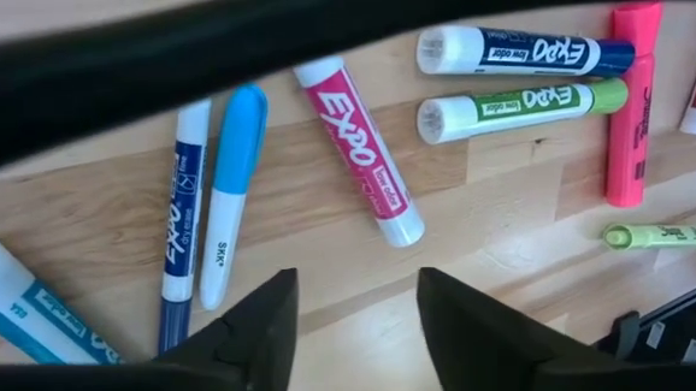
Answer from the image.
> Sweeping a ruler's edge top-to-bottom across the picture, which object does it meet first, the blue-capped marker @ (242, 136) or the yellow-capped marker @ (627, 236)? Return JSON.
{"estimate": "the blue-capped marker"}
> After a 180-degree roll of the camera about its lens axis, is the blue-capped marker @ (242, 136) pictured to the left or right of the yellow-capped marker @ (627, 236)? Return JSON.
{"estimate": "right"}
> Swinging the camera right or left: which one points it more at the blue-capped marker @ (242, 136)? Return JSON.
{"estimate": "left"}
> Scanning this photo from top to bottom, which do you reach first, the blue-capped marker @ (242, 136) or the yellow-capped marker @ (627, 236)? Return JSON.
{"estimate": "the blue-capped marker"}
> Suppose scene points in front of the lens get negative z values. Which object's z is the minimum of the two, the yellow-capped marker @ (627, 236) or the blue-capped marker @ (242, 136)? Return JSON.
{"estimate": "the yellow-capped marker"}
